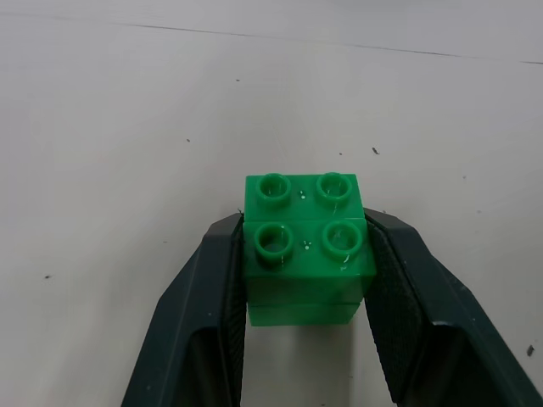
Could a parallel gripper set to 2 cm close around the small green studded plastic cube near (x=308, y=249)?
No.
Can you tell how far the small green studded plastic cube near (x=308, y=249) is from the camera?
0.082 m.
